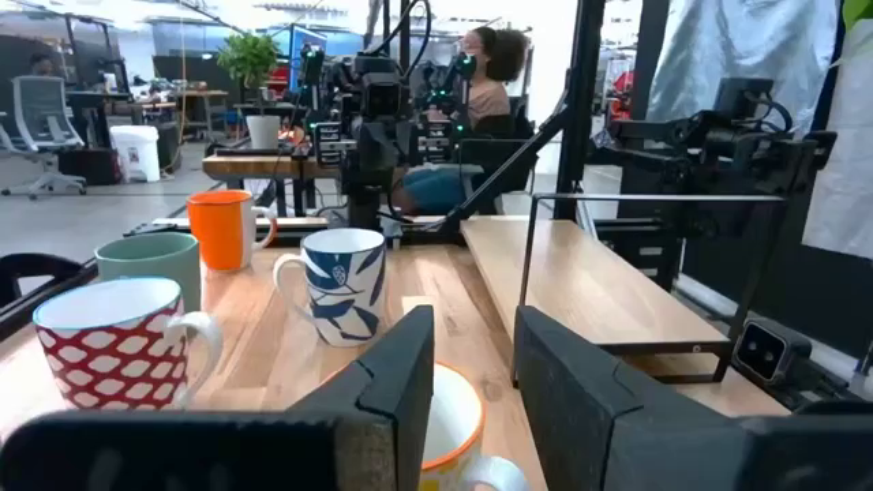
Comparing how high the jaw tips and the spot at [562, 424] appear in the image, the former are higher.
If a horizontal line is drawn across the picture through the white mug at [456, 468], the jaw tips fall above it.
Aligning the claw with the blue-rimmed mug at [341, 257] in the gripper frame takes 103 millimeters to the left and 92 millimeters down.
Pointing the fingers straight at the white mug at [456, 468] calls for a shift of 3 millimeters to the left and 93 millimeters down.
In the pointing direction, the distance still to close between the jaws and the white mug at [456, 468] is 45 millimeters.
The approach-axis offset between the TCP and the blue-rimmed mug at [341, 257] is 288 millimeters.
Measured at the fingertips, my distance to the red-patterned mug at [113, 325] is 272 millimeters.
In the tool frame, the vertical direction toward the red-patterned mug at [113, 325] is down.
